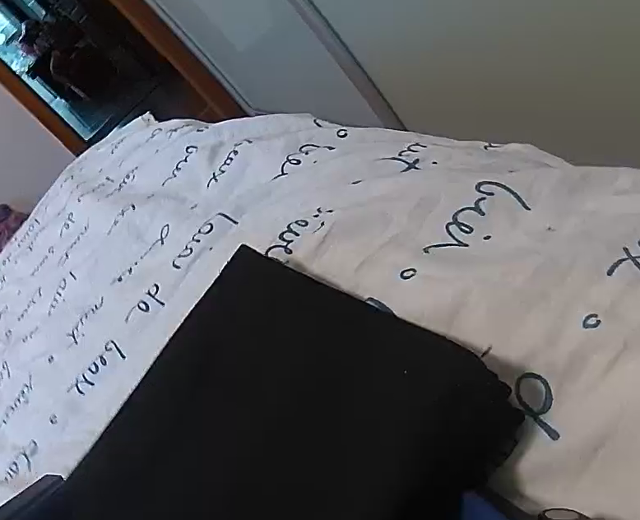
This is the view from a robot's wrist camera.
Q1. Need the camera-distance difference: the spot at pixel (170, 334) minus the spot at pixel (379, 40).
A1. -47.4 cm

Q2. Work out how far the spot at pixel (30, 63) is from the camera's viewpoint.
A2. 331.1 cm

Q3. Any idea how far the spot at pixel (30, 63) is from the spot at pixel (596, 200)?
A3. 382.7 cm

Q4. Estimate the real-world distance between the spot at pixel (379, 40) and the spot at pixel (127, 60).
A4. 331.4 cm

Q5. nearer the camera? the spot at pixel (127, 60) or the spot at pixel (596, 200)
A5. the spot at pixel (596, 200)

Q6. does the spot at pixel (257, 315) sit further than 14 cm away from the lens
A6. yes

